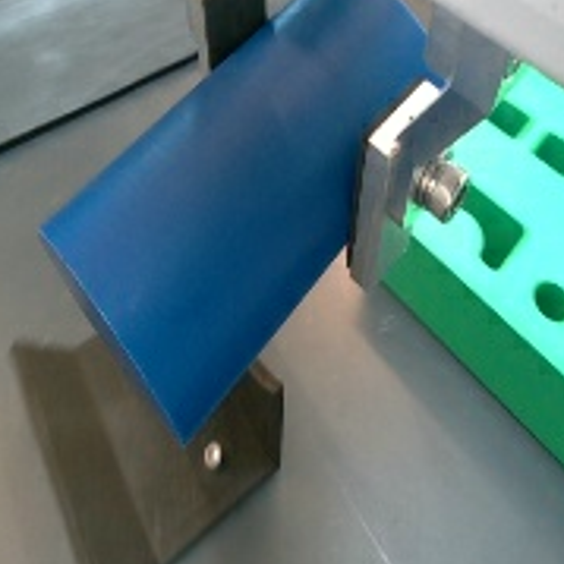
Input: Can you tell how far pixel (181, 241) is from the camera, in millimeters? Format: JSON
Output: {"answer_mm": 115}
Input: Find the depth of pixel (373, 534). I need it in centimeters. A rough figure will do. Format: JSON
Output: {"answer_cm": 27}
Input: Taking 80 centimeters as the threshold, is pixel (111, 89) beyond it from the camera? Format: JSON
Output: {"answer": false}
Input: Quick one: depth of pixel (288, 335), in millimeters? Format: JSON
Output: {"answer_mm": 325}
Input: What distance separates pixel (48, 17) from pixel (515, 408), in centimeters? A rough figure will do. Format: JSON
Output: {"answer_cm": 41}
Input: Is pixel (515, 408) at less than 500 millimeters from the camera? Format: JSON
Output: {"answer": true}
